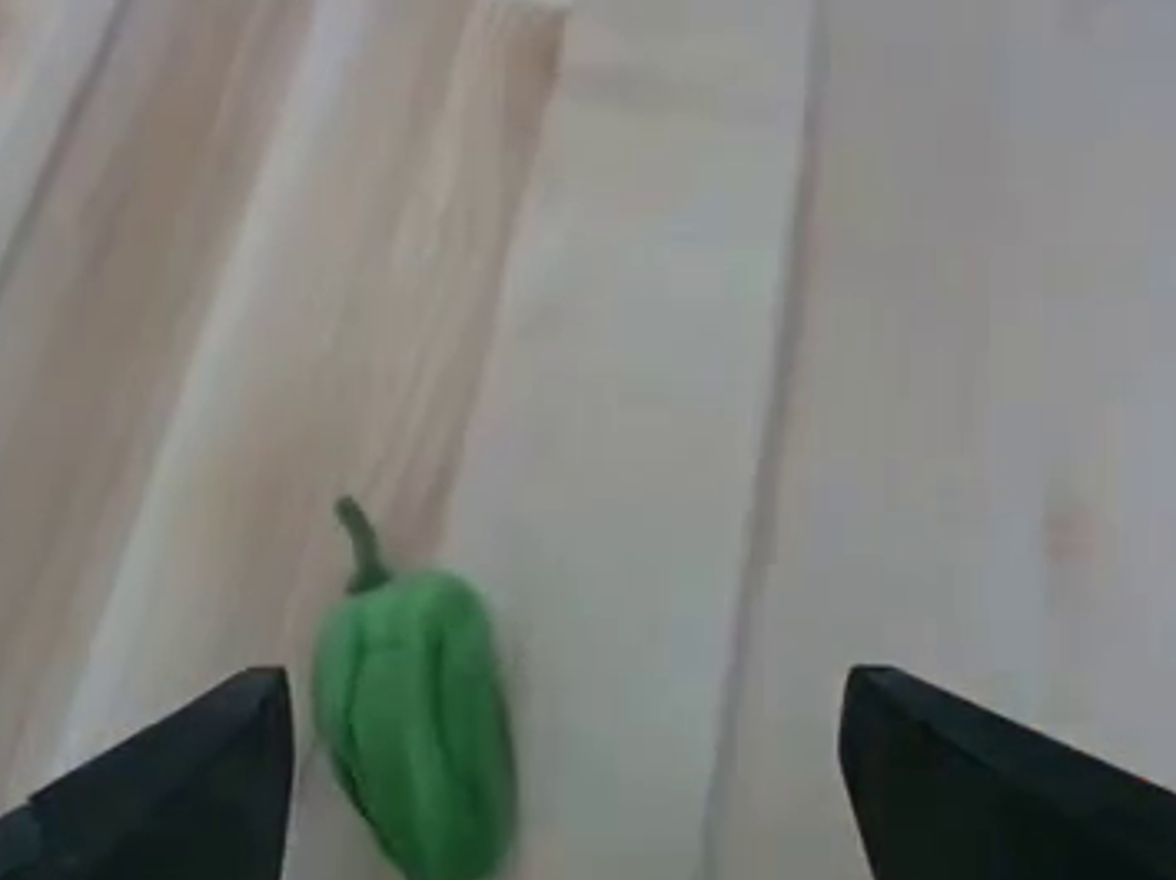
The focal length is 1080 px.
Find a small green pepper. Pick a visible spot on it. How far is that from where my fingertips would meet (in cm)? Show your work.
Where the fingertips would meet: at (568, 723), depth: about 11.0 cm
Small green pepper: at (410, 712), depth: about 13.0 cm
Forward = object depth - fingertip depth = 13.0 - 11.0 = 2.0 cm
Right of the fingertips: about -1.7 cm
Down from the fingertips: about 0.2 cm
Distance = sqrt(forward^2 + right^2 + down^2) = sqrt(2.0^2 + (-1.7)^2 + 0.2^2) = 2.6 cm
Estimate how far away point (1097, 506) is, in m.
0.159
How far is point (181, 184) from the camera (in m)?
0.176
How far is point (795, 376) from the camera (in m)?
0.166
